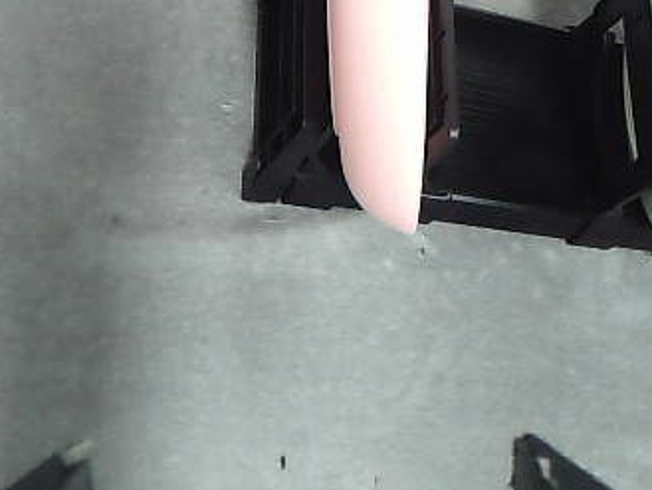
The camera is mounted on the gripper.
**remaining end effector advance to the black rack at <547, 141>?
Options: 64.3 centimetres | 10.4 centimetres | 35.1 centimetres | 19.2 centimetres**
35.1 centimetres

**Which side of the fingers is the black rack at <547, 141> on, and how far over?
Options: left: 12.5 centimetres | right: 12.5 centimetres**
right: 12.5 centimetres

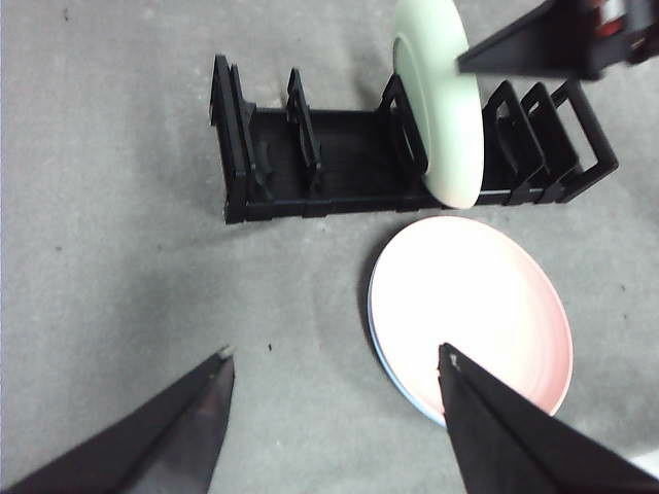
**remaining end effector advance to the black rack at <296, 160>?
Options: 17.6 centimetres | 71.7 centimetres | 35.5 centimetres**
35.5 centimetres

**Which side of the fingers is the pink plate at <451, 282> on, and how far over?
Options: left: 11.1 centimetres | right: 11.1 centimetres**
right: 11.1 centimetres

